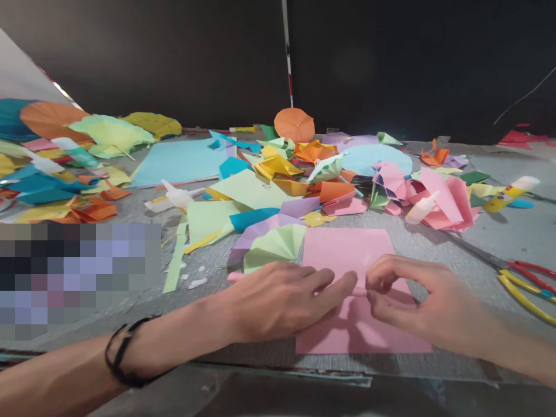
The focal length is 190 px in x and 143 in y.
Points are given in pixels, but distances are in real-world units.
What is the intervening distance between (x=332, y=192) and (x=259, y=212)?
14.9 centimetres

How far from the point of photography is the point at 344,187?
35.8 cm

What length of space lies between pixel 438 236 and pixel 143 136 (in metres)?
0.906

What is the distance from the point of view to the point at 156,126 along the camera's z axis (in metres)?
0.762

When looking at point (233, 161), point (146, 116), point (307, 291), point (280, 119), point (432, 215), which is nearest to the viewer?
point (307, 291)

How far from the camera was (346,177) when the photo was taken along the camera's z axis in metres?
0.419

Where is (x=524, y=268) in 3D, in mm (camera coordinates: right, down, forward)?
(379, 125, 216)

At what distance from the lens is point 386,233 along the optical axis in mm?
307

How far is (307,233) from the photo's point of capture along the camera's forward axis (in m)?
0.328

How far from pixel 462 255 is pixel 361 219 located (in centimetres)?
18.2

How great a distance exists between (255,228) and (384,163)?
330 mm

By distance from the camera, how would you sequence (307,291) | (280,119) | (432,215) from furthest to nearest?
(280,119)
(432,215)
(307,291)

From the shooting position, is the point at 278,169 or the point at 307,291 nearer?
the point at 307,291

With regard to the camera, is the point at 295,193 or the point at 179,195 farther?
the point at 295,193

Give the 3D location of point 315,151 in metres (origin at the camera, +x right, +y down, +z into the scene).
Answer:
(0.089, -0.182, 0.434)

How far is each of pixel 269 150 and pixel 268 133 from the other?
148 millimetres

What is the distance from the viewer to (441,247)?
27.0cm

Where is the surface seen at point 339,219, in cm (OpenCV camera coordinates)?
(11.9, 2.9, 34.7)

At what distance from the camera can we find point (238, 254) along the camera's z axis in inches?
11.22

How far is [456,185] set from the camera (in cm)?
29.6

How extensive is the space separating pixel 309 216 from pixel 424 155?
51.2 centimetres

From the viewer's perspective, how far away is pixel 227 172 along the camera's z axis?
438 millimetres

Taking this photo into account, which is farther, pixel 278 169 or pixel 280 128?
pixel 280 128
